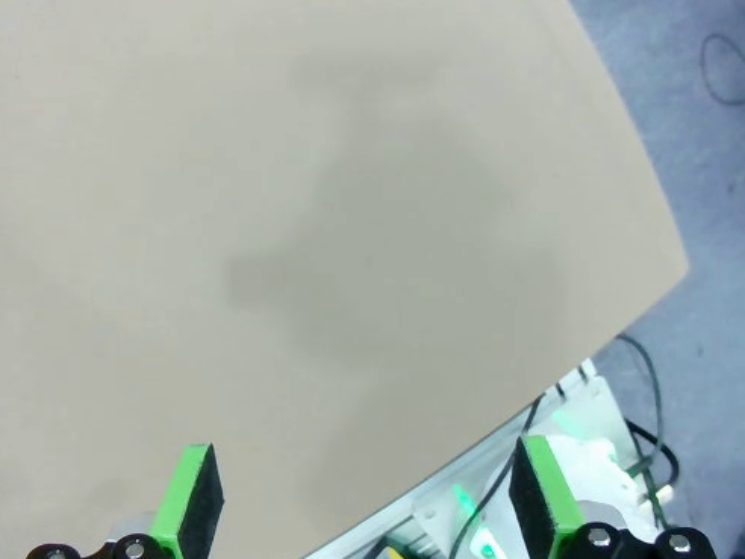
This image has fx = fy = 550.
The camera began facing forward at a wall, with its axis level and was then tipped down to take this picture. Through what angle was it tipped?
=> about 74 deg
